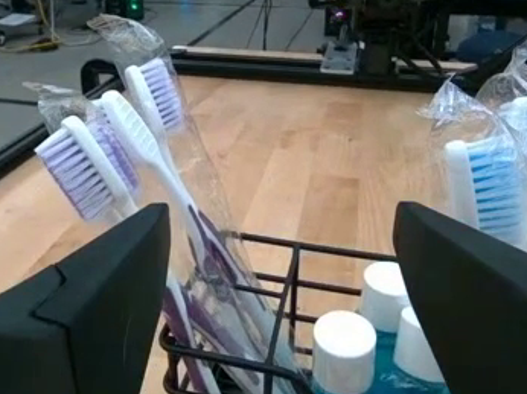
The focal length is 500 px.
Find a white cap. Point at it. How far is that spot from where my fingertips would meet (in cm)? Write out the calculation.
Where the fingertips would meet: pixel (279, 218), depth: about 11.0 cm
White cap: pixel (343, 355), depth: about 17.0 cm
Ahead = object depth - fingertip depth = 17.0 - 11.0 = 6.0 cm
Right of the fingertips: about 2.8 cm
Down from the fingertips: about 5.8 cm
Distance = sqrt(ahead^2 + right^2 + down^2) = sqrt(6.0^2 + 2.8^2 + 5.8^2) = 8.8 cm
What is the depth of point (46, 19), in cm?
480.1
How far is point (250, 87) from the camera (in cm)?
74.3
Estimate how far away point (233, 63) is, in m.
0.822
